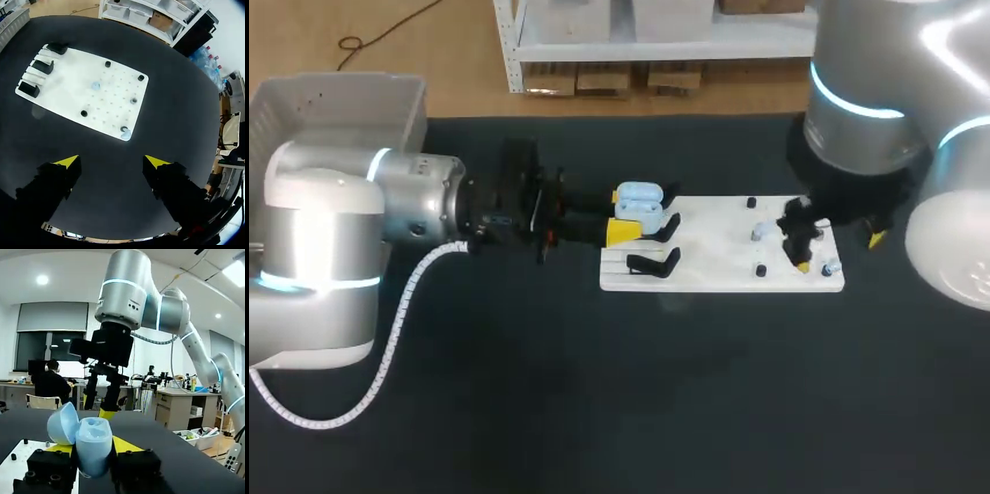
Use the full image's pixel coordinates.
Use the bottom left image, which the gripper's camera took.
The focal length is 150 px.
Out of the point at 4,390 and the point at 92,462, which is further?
the point at 4,390

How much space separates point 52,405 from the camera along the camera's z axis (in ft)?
5.02

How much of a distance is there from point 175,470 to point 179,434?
1542mm

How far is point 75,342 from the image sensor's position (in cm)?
23.9

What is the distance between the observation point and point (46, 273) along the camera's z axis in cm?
174.5

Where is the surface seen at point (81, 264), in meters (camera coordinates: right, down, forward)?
(-0.491, -1.576, 1.673)

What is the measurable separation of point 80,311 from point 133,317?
9.586ft

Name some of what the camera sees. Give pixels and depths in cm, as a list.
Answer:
- open-lidded pale-blue plastic earbud case (93, 445): 8.6 cm

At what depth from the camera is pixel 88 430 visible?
97mm

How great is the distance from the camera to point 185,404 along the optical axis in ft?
5.81

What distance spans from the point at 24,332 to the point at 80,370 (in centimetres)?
160.7

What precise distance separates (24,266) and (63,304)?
52.58 inches

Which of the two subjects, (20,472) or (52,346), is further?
(52,346)

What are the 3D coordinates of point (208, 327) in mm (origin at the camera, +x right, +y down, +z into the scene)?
(2423, -1209, 3486)

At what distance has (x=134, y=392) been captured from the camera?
2634mm

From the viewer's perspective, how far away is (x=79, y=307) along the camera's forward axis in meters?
2.80

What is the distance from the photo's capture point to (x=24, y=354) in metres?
2.60

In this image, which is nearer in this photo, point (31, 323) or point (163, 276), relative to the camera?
point (163, 276)
